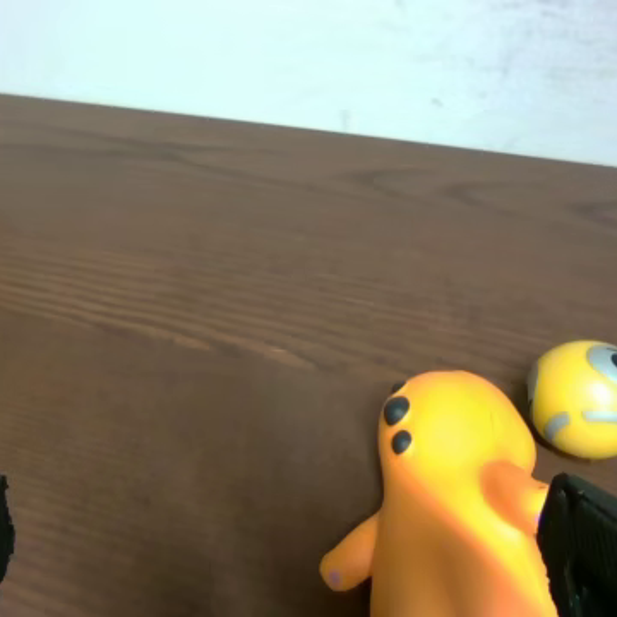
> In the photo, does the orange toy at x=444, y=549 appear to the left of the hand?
No.
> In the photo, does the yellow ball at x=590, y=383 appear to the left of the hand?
No.
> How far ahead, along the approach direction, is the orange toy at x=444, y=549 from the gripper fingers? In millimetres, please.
62 mm.
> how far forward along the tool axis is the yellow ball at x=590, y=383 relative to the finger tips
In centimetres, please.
14.3 cm.
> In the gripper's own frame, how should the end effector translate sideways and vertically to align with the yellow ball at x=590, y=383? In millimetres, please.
Right: 149 mm, down: 70 mm.
